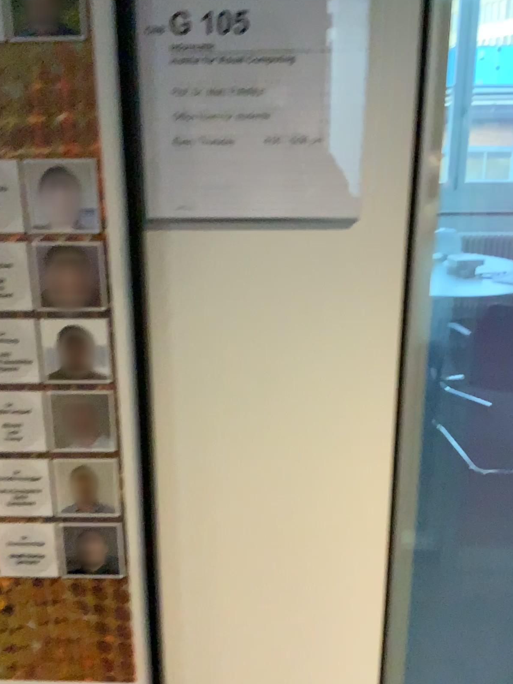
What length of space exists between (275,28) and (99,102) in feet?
0.58

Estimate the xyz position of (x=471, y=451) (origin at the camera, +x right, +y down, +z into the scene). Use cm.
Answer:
(107, 55, 346)

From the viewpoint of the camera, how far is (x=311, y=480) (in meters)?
0.78

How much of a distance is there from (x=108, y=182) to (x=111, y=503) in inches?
13.9

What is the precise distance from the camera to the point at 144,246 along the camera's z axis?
2.31ft

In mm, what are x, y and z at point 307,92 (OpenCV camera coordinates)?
(49, -236, 643)

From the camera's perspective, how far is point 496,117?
2.10 metres

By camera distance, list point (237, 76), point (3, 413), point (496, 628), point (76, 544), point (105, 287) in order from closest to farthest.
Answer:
point (237, 76) → point (105, 287) → point (3, 413) → point (76, 544) → point (496, 628)

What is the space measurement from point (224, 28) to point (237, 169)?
13 centimetres

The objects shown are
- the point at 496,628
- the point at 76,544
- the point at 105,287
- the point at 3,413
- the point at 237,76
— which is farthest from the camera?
the point at 496,628

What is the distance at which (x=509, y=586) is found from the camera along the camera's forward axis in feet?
8.20

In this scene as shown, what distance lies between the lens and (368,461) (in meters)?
0.78

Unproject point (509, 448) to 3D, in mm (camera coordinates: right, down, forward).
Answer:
(1268, 532, 3483)

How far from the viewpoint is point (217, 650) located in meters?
0.86

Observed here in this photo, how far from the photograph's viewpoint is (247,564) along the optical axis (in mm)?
818

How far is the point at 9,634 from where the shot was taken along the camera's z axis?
829 mm

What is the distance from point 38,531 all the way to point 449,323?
298cm

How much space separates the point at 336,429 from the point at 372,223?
0.75ft

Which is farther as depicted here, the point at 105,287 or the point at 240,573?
the point at 240,573

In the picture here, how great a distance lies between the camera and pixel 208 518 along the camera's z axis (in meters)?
0.80

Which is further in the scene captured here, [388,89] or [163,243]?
[163,243]

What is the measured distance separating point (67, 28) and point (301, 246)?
300mm
